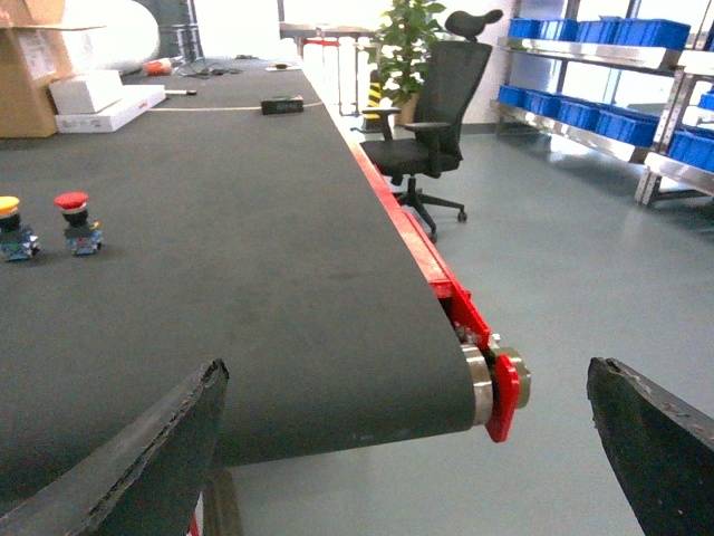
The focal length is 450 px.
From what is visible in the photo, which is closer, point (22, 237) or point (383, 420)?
point (383, 420)

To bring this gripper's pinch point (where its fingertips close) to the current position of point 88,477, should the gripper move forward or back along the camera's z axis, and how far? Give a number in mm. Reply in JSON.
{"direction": "back", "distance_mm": 35}

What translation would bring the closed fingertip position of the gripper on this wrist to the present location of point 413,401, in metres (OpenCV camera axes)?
(0.037, 0.094, 0.329)

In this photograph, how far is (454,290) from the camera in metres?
0.562

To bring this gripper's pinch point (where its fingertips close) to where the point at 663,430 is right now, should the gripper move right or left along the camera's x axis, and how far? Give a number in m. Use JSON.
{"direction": "right", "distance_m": 0.044}

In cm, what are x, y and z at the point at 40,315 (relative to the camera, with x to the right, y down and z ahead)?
(-35.9, 4.0, 49.5)

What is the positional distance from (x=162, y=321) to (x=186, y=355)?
0.238ft

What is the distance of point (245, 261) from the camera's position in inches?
23.91

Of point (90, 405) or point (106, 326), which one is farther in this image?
point (106, 326)

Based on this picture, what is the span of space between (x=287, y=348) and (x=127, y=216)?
455 millimetres

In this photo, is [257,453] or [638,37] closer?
[257,453]

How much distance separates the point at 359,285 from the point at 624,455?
47.5 centimetres

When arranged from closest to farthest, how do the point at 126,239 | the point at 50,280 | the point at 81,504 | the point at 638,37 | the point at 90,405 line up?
the point at 81,504 → the point at 90,405 → the point at 50,280 → the point at 126,239 → the point at 638,37

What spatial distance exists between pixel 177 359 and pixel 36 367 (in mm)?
131

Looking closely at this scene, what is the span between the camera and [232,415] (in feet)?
1.301

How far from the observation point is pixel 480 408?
0.448m

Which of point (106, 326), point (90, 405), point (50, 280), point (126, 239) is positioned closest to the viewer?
point (90, 405)

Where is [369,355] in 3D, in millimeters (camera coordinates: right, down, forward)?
(5, 76, 448)

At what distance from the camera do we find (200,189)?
2.787 feet

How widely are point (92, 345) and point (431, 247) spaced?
1.413 ft

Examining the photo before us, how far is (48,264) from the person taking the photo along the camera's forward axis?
590 millimetres

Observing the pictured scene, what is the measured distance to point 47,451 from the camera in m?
0.362

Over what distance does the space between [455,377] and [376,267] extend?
205mm

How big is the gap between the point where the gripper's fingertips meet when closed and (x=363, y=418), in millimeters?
337

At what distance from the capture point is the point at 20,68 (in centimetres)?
107.3

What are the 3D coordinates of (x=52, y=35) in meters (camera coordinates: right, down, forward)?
(-0.836, -0.655, 1.199)

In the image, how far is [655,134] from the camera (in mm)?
2813
